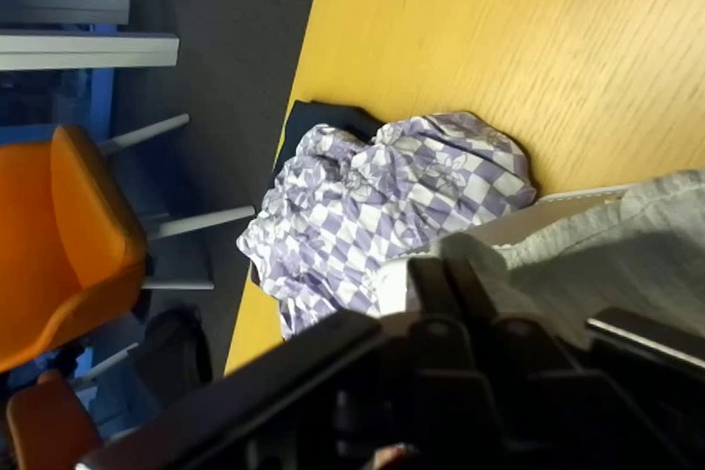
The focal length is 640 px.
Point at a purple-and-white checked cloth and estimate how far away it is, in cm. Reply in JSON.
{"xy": [364, 198], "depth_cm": 43.6}
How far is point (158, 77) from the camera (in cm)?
233.9
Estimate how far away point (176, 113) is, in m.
2.281
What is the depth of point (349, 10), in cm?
53.5
